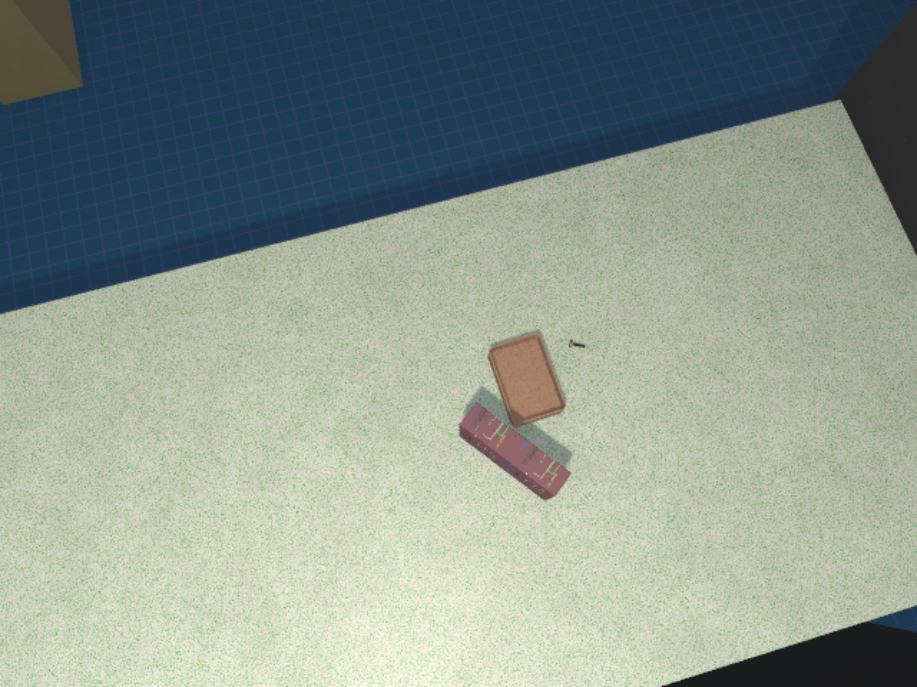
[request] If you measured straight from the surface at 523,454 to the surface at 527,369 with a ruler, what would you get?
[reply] 17.9cm
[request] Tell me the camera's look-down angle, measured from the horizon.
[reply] 75°
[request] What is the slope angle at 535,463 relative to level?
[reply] 0°
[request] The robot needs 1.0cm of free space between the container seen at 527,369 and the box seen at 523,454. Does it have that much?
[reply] yes
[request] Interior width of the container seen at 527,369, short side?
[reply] 7.7cm
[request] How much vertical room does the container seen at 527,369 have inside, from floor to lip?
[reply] 2.6cm
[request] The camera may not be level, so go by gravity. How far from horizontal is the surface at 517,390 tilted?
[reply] 0°
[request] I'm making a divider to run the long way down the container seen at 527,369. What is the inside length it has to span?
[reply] 11.6cm
